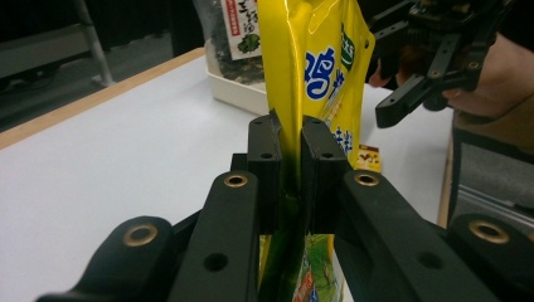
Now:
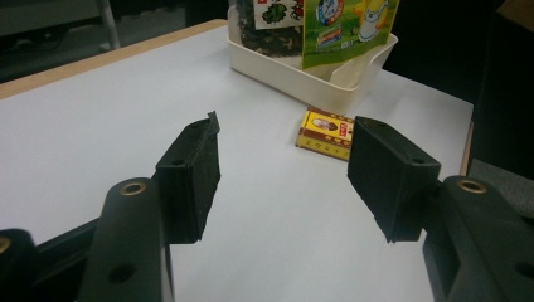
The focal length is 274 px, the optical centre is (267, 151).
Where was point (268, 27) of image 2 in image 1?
[245, 56]
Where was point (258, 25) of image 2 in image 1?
[235, 56]
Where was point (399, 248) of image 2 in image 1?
hidden
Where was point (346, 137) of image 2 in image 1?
hidden
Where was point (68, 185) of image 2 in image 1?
[60, 234]
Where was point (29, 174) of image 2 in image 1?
[22, 227]
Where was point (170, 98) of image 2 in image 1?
[156, 135]
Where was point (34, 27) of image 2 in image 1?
[26, 67]
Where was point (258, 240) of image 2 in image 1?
hidden
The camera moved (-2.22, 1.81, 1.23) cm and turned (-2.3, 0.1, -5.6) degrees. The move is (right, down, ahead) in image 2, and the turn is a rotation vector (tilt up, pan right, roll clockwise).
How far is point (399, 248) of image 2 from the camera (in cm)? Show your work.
Same point in image 1: hidden, so can't triangulate
Estimated depth ≈ 25.4 cm
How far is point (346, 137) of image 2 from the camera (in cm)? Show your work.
Same point in image 1: hidden, so can't triangulate
Estimated depth ≈ 32.8 cm
